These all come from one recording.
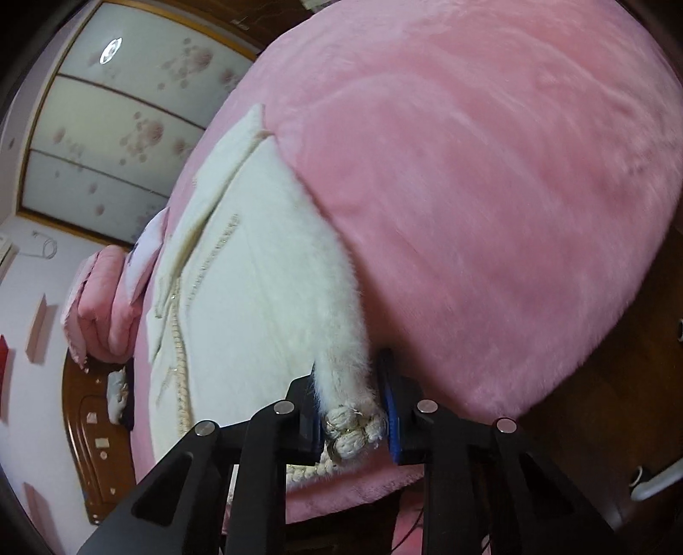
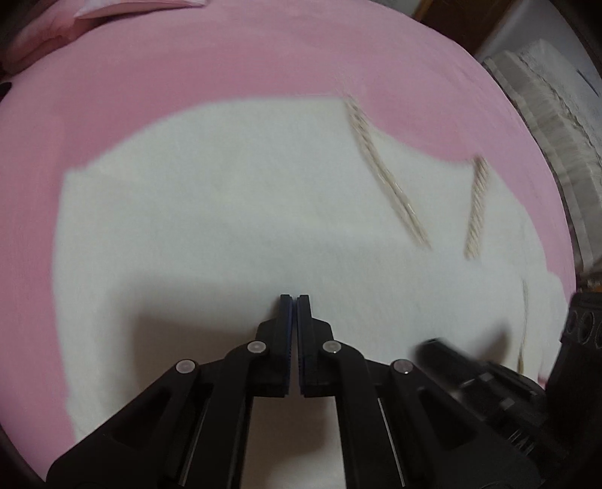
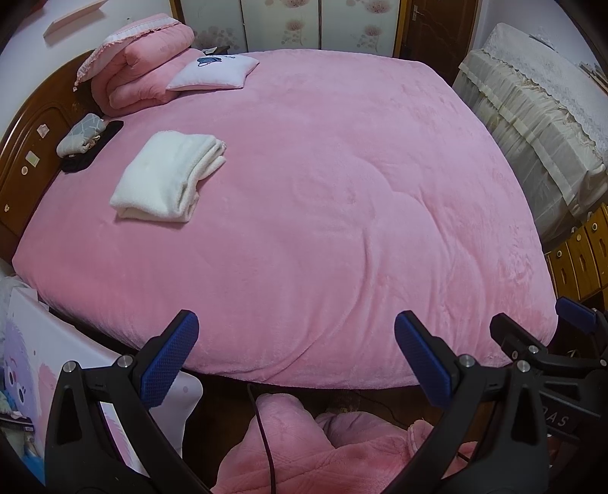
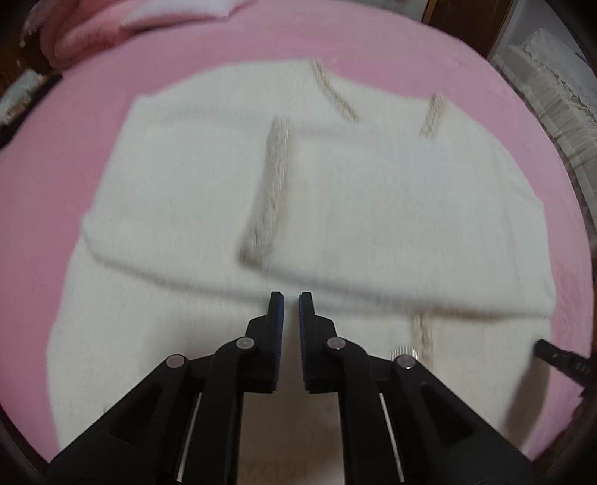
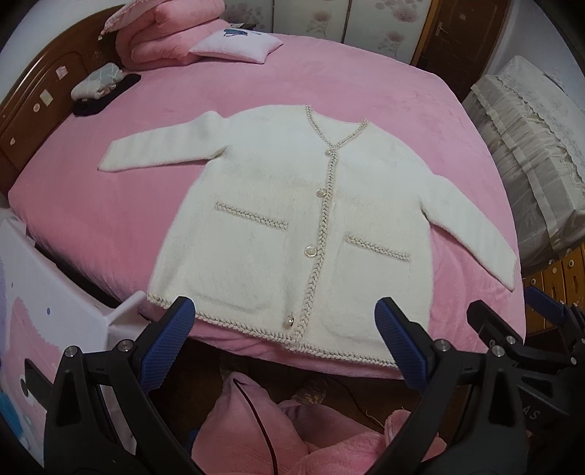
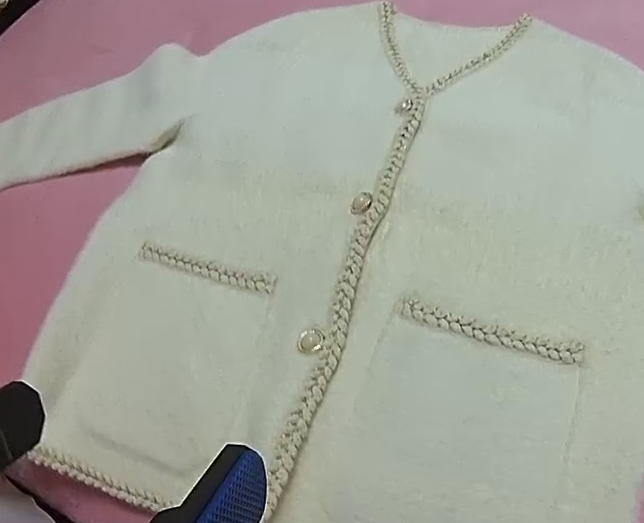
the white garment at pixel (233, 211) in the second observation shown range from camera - 12.7 centimeters
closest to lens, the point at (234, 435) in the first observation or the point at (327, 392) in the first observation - The point at (234, 435) in the first observation
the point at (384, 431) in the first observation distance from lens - 8.5 centimeters
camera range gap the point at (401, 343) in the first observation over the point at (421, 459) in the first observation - 5.6 centimeters
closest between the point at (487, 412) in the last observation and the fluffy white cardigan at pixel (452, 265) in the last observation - The point at (487, 412) in the last observation
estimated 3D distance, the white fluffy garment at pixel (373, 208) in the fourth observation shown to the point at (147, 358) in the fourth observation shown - 22.2 centimeters
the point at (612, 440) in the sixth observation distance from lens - 40.6 centimeters
